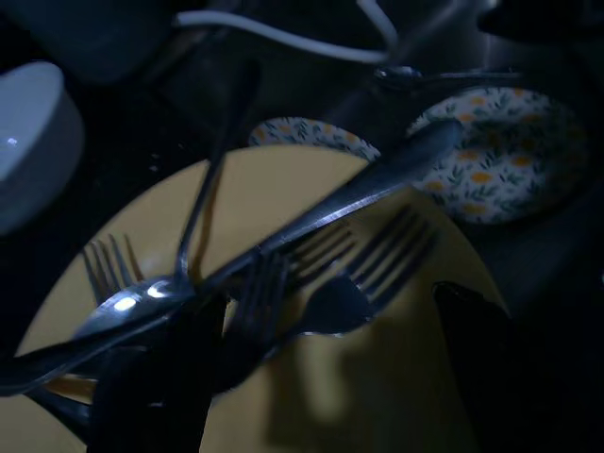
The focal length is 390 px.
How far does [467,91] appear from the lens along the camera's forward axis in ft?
1.400

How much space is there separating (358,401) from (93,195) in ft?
0.703

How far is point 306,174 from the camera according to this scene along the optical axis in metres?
0.169

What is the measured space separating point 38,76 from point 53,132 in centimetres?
6.4

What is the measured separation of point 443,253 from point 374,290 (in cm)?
2.8

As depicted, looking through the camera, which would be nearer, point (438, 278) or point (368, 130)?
point (438, 278)

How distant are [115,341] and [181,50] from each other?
0.299 meters

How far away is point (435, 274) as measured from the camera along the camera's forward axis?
13.3 cm

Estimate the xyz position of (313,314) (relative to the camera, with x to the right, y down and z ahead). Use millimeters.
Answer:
(3, 33, 144)

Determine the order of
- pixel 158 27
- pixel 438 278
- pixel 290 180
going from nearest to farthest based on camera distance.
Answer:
pixel 438 278
pixel 290 180
pixel 158 27

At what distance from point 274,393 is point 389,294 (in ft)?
0.187

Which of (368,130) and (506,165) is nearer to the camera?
(506,165)

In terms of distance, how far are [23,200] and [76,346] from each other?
137mm

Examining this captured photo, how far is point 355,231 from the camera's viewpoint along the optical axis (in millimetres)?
153

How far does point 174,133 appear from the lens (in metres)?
0.261

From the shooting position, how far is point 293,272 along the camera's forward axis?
0.153 m

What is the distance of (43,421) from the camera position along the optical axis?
0.151 meters

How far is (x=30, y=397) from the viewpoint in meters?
0.151

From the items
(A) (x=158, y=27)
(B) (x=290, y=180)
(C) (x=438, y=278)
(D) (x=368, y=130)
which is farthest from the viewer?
(D) (x=368, y=130)

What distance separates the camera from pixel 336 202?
0.145 metres

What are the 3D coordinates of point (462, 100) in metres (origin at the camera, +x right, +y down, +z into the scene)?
(0.176, -0.142, 0.420)

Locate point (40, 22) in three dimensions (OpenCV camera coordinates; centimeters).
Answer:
(-19.9, -15.5, 28.3)

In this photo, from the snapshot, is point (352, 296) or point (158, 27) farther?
point (158, 27)
